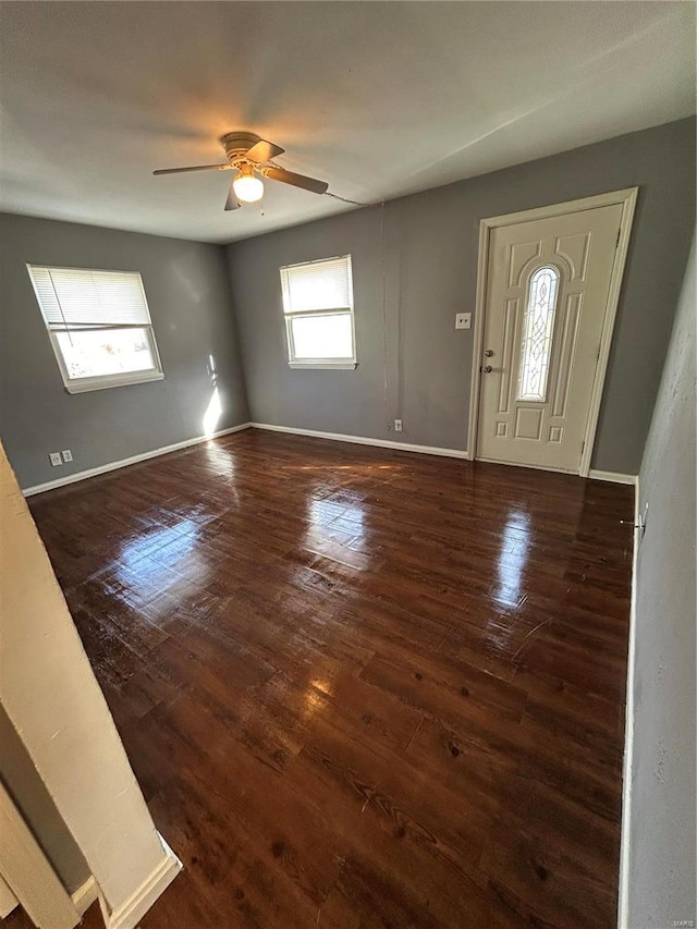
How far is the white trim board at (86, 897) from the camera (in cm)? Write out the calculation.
Edge pixels: (74, 906), (96, 884)
Actual size ≈ 7.8 cm
Size in pixels = √((96 − 74)² + (906 − 884)²) = 31 px
Focal length ≈ 370 px
Distance from the camera = focal length × actual size ÷ size in pixels = 370 × 7.8 ÷ 31 = 93.1 cm
